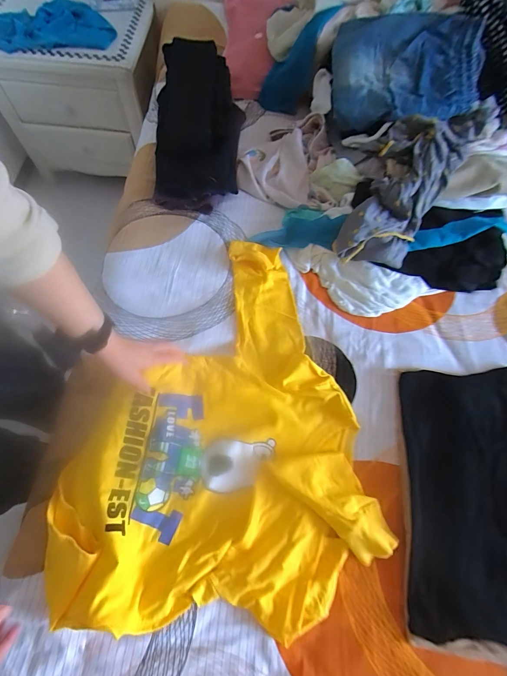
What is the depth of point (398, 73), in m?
0.719
